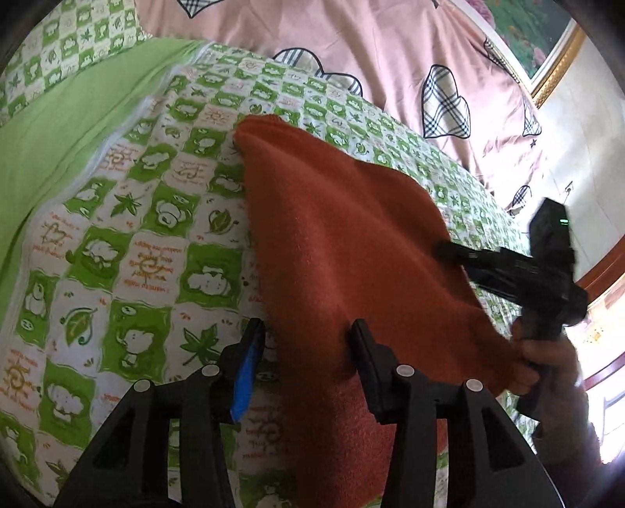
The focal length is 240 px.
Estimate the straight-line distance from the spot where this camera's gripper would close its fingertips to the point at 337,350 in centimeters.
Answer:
2.8

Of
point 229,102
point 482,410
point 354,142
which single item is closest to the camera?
point 482,410

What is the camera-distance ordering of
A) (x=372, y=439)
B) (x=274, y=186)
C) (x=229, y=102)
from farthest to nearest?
(x=229, y=102)
(x=274, y=186)
(x=372, y=439)

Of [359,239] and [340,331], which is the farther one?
[359,239]

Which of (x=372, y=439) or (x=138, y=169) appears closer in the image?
(x=372, y=439)

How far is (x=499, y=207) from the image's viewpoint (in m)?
0.624

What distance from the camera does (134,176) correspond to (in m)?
0.151

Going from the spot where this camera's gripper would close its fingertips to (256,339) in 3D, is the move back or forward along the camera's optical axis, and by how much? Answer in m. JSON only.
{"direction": "back", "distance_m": 0.029}

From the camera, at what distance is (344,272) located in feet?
0.491

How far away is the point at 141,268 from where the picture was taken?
0.124m

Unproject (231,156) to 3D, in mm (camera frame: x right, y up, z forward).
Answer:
(-74, 103, 210)

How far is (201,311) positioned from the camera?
0.433 ft

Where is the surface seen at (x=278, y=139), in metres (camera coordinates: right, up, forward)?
(-0.028, 0.117, 0.208)

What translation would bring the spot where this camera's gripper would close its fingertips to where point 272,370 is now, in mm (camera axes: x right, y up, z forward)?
(-20, -29, 1)

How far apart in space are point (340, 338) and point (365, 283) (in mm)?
56

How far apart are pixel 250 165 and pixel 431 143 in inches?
21.48

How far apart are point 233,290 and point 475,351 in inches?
8.56

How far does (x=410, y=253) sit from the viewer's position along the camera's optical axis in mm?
196

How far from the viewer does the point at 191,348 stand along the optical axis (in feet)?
0.384

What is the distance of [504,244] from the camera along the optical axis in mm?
467

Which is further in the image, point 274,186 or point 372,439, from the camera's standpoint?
point 274,186

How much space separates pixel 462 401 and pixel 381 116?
0.504 metres

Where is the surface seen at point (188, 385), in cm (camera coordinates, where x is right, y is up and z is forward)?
(-4.0, -4.1, 6.6)

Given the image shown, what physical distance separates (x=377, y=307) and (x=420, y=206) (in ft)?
0.515

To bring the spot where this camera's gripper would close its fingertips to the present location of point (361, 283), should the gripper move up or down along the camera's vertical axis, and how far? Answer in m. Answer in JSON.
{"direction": "up", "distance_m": 0.021}

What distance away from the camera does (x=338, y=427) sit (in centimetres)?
9.3

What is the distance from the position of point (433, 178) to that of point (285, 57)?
1.241 ft
